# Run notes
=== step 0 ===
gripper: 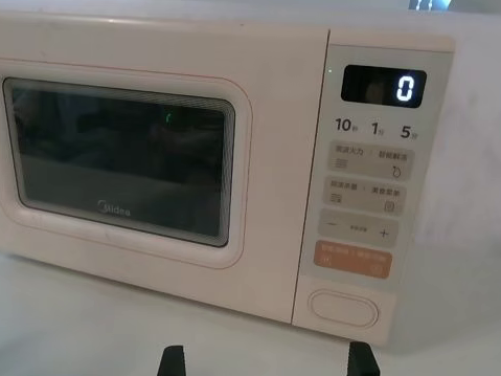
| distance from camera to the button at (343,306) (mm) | 338 |
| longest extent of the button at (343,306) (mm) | 57 |
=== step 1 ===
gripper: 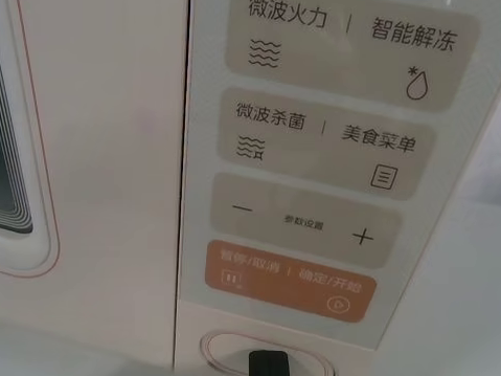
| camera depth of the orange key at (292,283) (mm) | 144 |
